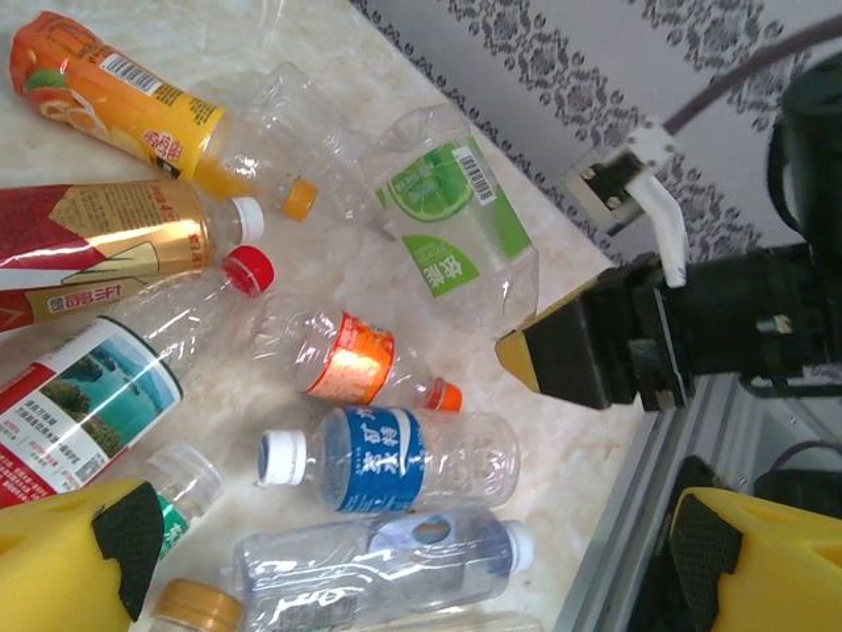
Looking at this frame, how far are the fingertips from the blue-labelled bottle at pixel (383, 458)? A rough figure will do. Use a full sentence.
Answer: The distance from the fingertips to the blue-labelled bottle at pixel (383, 458) is 202 mm.
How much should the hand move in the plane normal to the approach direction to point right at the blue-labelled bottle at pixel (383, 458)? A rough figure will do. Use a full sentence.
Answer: To center the blue-labelled bottle at pixel (383, 458) on the tool axis, the gripper moves 18 mm left and 125 mm down.
